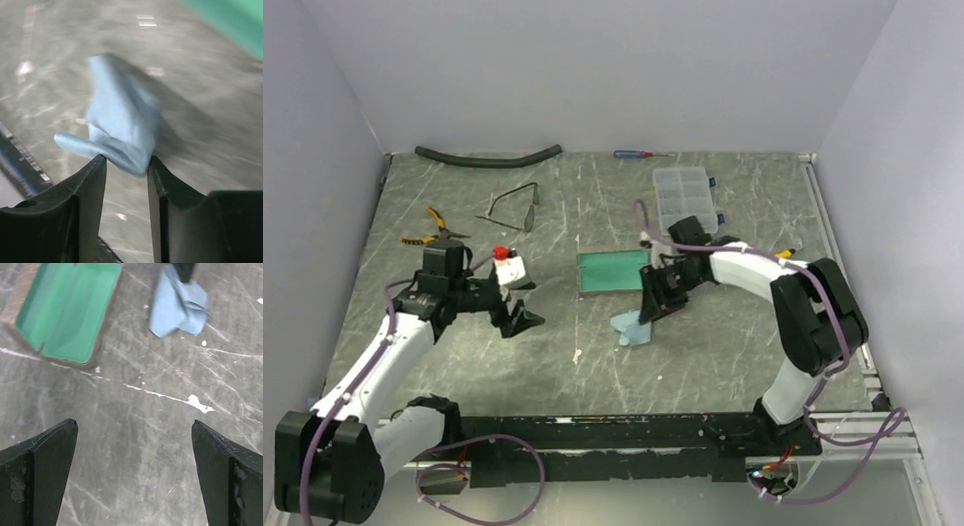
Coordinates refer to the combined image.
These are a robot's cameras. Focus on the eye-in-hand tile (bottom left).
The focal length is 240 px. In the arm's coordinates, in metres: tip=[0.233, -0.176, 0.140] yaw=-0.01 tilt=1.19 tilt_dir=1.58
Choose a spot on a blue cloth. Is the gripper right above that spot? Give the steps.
Blue cloth: at (179, 303)
Going straight down, the gripper lands at: (142, 444)
Gap right in the picture ≈ 0.046 m
Gap up in the picture ≈ 0.171 m
Picture right, in the arm's axes = (cos(yaw), sin(yaw)) = (cos(-0.01), sin(-0.01)) = (1.000, -0.010)
Picture up, in the arm's axes = (-sin(yaw), cos(yaw)) = (0.010, 1.000)
Move = gap right × picture right + gap up × picture up = 0.046 × (1.000, -0.010) + 0.171 × (0.010, 1.000) = (0.048, 0.171) m
Goal = tip + move = (0.233, -0.176) + (0.048, 0.171) = (0.281, -0.005) m
Length of the move = √(0.048² + 0.171²) = 0.178 m
Lined up (within 0.02 m)? 0.178 ≥ 0.02, so no
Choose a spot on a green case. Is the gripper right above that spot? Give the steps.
Green case: at (64, 312)
Going straight down, the gripper lands at: (142, 444)
Gap right in the picture ≈ -0.108 m
Gap up in the picture ≈ 0.176 m
Picture right, in the arm's axes = (cos(yaw), sin(yaw)) = (cos(-0.01), sin(-0.01)) = (1.000, -0.010)
Picture up, in the arm's axes = (-sin(yaw), cos(yaw)) = (0.010, 1.000)
Move = gap right × picture right + gap up × picture up = -0.108 × (1.000, -0.010) + 0.176 × (0.010, 1.000) = (-0.106, 0.177) m
Goal = tip + move = (0.233, -0.176) + (-0.106, 0.177) = (0.127, 0.001) m
Length of the move = √((-0.106)² + 0.177²) = 0.206 m
Lined up (within 0.02 m)? 0.206 ≥ 0.02, so no
